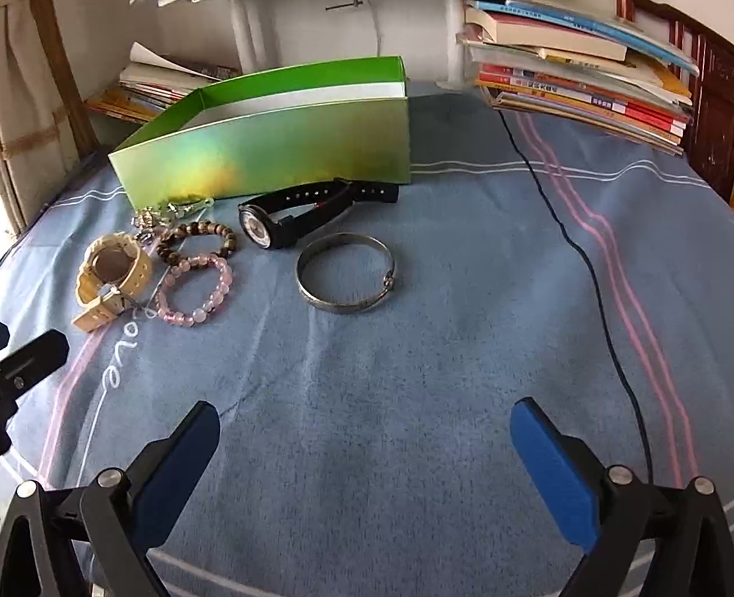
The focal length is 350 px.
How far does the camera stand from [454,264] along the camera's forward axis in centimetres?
20.5

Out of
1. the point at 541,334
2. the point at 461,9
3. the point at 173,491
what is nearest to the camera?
the point at 173,491

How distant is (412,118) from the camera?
0.363 m

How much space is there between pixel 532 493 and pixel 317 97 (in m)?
0.445

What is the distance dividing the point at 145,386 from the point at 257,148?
0.191m

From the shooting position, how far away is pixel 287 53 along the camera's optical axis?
517mm

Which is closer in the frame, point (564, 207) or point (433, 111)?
point (564, 207)

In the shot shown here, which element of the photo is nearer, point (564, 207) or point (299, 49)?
point (564, 207)

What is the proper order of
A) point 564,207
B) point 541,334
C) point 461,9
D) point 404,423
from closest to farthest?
point 404,423
point 541,334
point 564,207
point 461,9

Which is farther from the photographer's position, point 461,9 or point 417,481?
point 461,9

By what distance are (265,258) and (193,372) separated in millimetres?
90

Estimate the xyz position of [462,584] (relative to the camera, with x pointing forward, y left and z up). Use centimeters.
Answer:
(9.4, -3.6, -10.6)

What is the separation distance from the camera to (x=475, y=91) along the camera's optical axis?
1.451 feet

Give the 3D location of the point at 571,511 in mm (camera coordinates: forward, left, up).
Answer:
(63, -50, -51)

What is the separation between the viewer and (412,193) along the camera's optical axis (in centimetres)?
26.0

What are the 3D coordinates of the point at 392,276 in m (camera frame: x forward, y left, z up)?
(0.198, -0.014, 0.013)

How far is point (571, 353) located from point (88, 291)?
1.044 feet

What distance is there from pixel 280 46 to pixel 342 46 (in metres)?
0.116

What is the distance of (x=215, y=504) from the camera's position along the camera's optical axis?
122 millimetres

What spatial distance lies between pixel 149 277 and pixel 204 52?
22.47 inches

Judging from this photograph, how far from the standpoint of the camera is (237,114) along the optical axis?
0.392 meters

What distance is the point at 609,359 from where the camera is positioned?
5.90 inches

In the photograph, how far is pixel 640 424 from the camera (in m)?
0.123
